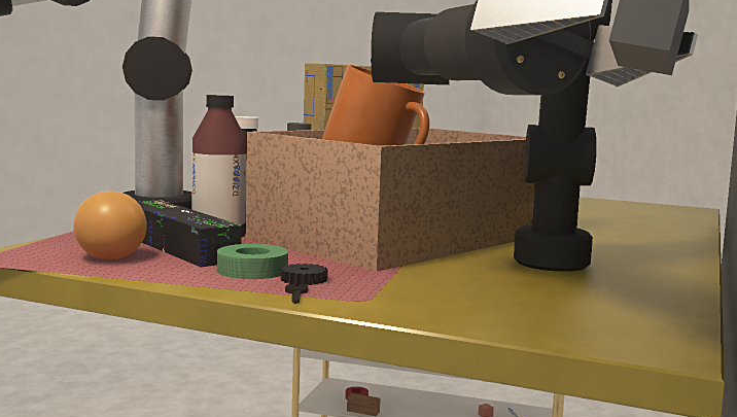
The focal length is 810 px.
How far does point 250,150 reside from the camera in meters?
0.90

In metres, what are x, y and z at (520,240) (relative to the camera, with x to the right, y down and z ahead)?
(0.155, 0.033, 0.826)

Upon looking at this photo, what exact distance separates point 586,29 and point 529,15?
0.301 feet

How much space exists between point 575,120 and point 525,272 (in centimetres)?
15.7

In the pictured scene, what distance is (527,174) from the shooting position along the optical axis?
2.660ft

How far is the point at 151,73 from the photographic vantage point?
0.93 meters

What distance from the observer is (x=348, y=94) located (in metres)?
0.87

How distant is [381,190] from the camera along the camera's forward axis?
77.1cm

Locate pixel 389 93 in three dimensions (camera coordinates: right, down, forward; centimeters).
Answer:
(2.2, -12.2, 85.7)

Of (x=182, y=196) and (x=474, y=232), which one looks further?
(x=182, y=196)

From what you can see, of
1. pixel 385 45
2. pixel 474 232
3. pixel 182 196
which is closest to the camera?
pixel 385 45

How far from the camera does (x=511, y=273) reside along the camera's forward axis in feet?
2.60

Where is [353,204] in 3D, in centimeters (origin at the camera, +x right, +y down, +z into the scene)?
(-1.4, -0.4, 79.4)

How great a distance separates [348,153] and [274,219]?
0.444ft

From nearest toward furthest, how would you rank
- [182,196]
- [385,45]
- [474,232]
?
[385,45] < [474,232] < [182,196]

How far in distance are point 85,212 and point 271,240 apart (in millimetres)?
202

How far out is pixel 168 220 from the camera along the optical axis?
0.82 meters

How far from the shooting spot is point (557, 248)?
2.629ft

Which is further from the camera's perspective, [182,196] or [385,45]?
[182,196]

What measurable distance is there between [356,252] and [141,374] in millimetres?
2060

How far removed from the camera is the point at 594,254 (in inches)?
35.26

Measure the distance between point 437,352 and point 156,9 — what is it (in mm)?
556
